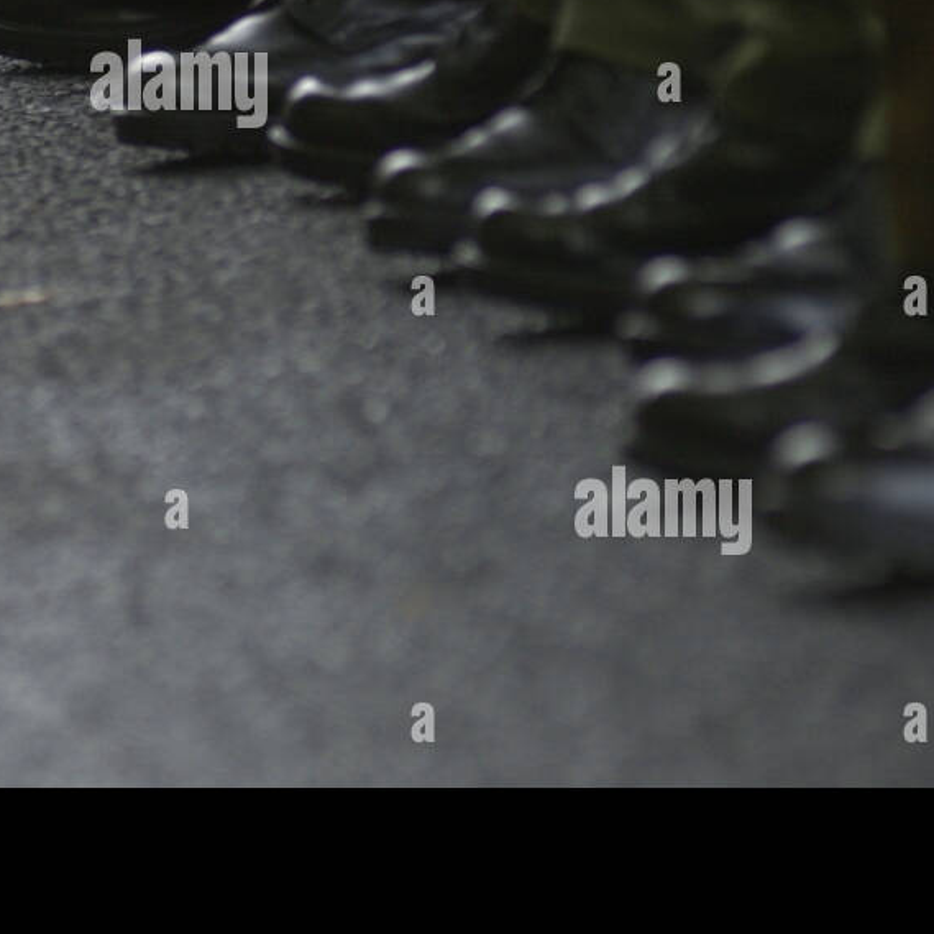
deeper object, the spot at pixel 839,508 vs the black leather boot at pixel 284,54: The black leather boot at pixel 284,54.
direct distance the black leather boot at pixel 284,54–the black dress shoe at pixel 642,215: 0.41 metres.
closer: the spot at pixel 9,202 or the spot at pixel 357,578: The spot at pixel 357,578.
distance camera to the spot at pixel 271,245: 2.62 metres.
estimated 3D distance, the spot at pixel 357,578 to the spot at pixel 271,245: 0.48 metres.
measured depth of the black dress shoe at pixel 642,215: 2.42 metres.
